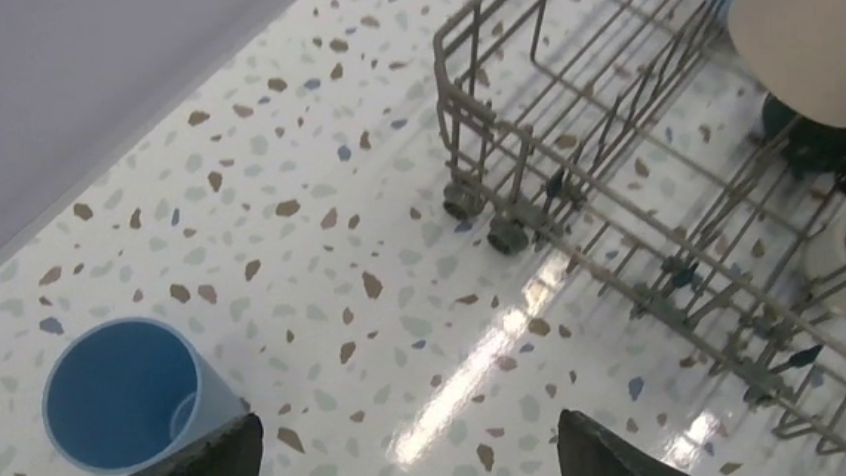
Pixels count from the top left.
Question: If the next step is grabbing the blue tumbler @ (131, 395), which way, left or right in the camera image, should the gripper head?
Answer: Left.

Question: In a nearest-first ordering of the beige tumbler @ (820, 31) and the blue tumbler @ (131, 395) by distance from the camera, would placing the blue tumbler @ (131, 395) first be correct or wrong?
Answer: Wrong.

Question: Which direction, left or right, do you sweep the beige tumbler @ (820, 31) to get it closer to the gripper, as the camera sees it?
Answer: Left.

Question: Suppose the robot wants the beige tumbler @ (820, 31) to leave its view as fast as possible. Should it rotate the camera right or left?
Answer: Left.

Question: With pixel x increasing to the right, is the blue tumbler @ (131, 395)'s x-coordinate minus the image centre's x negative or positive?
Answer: Negative.

